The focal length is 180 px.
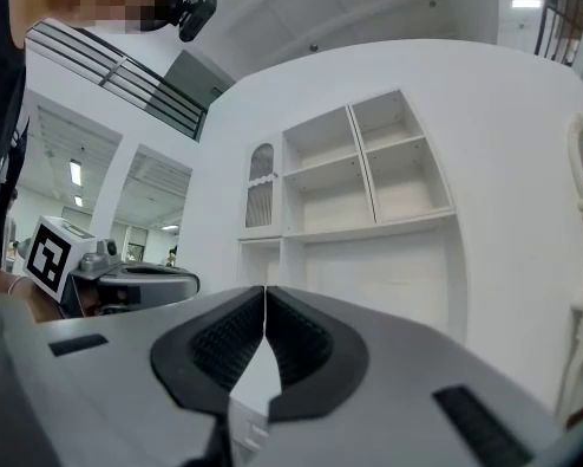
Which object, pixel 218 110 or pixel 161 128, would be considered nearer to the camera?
pixel 161 128

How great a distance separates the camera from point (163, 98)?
1.810 metres

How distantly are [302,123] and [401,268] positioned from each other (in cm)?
87.3

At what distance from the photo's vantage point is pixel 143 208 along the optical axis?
3.846 m

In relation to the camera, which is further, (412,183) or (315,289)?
(315,289)

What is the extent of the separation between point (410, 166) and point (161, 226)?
23.225 feet

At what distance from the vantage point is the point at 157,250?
19.399ft

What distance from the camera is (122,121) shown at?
1.183 metres

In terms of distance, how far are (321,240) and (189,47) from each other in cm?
437.9

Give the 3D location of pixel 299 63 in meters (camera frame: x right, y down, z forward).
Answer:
(0.152, -1.760, 1.378)

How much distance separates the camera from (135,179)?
2.347 m

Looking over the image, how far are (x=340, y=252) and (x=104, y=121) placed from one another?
2.519m

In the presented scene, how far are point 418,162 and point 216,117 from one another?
2.507m

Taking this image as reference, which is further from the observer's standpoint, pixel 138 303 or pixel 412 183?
pixel 412 183

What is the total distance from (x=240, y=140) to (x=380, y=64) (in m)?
1.409

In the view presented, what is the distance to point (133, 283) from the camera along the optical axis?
132mm

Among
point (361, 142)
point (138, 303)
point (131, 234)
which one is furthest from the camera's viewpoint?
point (131, 234)

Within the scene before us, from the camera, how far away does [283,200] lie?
845 millimetres

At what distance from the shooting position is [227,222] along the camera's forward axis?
4.685 feet

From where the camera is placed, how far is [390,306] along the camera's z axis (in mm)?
756

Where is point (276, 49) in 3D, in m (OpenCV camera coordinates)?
(-0.174, -4.279, 2.858)

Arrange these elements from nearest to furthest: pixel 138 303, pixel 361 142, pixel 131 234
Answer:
1. pixel 138 303
2. pixel 361 142
3. pixel 131 234

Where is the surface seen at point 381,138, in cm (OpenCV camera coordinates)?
(51.4, -49.5, 86.0)
